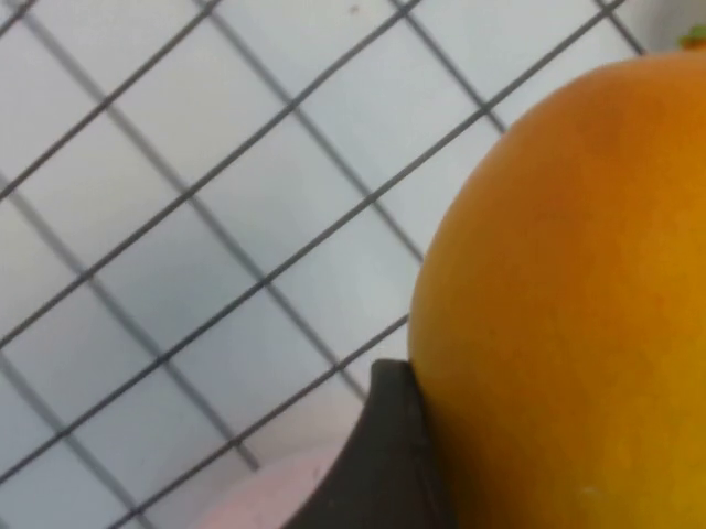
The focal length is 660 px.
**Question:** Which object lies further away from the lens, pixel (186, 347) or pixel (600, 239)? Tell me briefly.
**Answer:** Probably pixel (186, 347).

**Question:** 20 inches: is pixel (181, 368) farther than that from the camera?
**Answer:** no

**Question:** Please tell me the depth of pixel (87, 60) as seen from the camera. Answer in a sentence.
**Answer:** That's 9.1 inches.

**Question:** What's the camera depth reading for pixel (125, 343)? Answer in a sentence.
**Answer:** I'd estimate 9.7 inches.

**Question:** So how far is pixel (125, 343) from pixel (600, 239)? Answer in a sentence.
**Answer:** That's roughly 8.1 inches.

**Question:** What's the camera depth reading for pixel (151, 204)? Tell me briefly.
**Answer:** Depth: 9.3 inches.

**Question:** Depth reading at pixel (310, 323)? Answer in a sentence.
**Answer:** The camera is 9.3 inches from pixel (310, 323).

